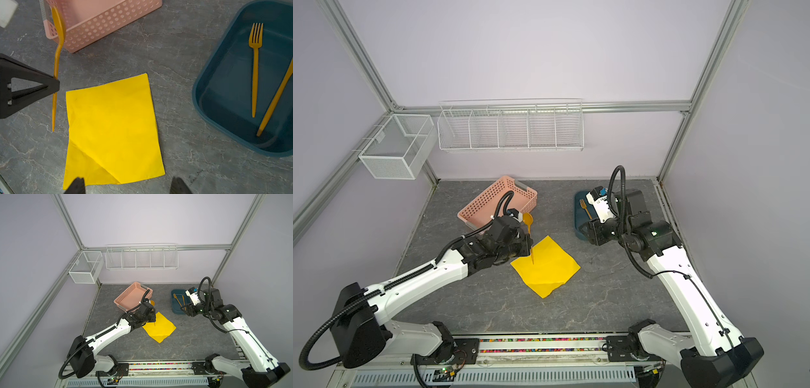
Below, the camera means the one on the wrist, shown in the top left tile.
1. which is nearer, the empty pink perforated basket at column 110, row 19 or the dark blue tray at column 226, row 84
dark blue tray
2. How far away from the viewer does the yellow paper napkin at column 110, row 130 sit (mm)? A rough figure will do. Just the number.
392
3. How wide does the yellow paper napkin at column 110, row 130 measure (mm)? A rough figure will do. Just the number.
197
4. Not the pixel distance, the real one: how far is the fork at column 255, row 67 from the dark blue tray at column 226, row 84 (mm)? A rough figure will do. Just the number.
61
